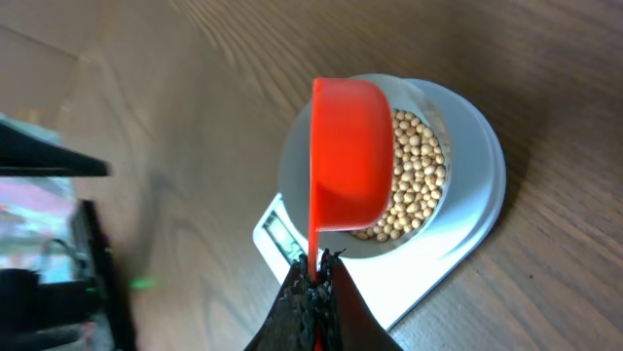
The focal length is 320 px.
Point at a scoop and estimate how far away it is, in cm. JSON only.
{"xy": [351, 133], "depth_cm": 10.7}
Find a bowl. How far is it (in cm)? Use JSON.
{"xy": [407, 98], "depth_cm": 19.7}
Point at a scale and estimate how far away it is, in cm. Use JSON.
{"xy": [396, 276], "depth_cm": 23.0}
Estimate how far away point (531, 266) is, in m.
0.206
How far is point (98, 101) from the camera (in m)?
0.671
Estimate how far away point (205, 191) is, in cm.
40.8
